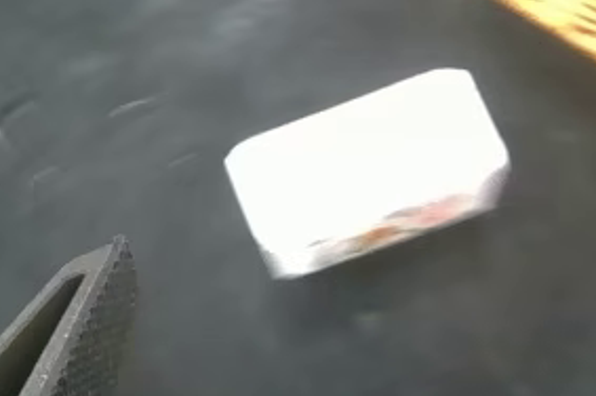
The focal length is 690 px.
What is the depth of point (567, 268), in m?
0.257
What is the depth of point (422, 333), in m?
0.252
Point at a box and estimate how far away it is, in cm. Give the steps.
Position in the image: (369, 167)
Endpoints: (344, 103), (397, 243)
Size in pixels = sqrt((397 - 344)^2 + (243 - 103)^2) = 150 px
Actual size ≈ 5.3 cm
Depth = focal length * actual size / size in pixels = 690 * 5.3 / 150 = 24.4 cm
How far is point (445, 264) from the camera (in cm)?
25.9
